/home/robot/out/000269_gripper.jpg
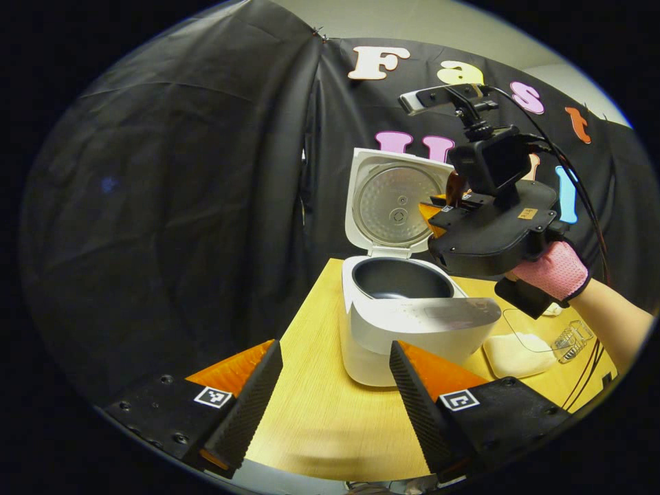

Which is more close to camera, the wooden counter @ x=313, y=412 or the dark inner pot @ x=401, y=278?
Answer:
wooden counter
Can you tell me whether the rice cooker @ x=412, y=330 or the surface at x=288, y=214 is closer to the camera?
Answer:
rice cooker @ x=412, y=330
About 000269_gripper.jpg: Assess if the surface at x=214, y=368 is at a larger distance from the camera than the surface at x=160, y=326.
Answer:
No
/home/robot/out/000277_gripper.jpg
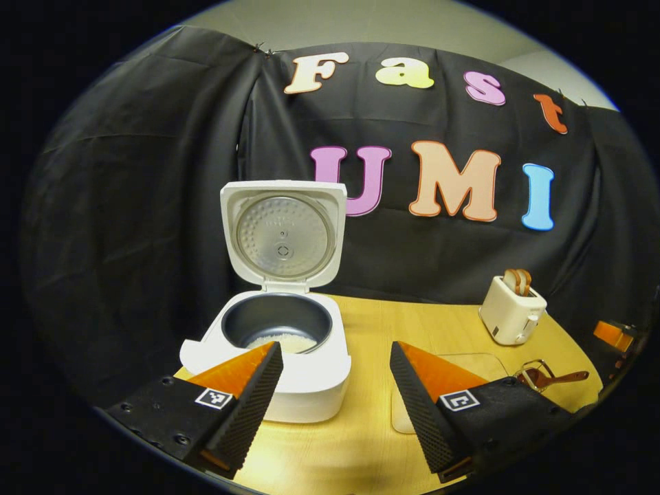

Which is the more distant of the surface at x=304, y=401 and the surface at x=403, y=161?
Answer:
surface at x=403, y=161
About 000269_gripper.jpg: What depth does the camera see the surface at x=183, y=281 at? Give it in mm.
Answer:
451
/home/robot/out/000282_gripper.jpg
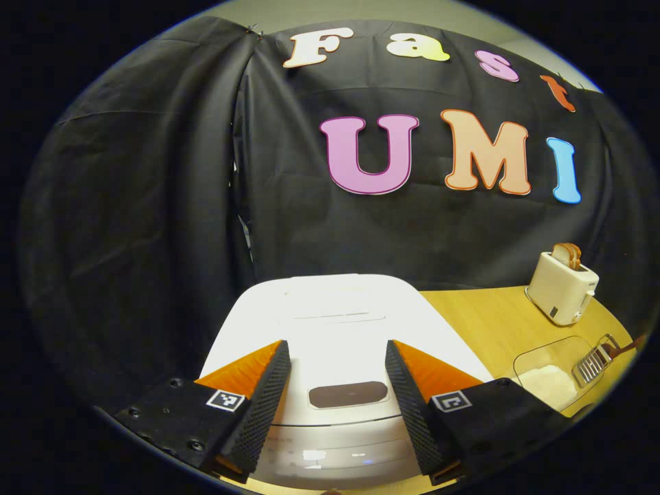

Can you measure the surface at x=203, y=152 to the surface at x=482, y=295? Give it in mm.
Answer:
947
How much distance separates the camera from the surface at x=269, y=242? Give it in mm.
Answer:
689
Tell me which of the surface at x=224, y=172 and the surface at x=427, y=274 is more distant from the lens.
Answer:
surface at x=427, y=274
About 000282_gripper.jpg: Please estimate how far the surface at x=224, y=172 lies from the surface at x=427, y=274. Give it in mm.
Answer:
746
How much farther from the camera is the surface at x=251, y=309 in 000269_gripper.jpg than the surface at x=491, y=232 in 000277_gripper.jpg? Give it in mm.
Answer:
160
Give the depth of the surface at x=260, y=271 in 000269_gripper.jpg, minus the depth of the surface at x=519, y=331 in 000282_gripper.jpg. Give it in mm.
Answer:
460
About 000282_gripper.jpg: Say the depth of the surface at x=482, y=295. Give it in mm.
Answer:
518
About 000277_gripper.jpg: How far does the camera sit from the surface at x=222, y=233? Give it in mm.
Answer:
769
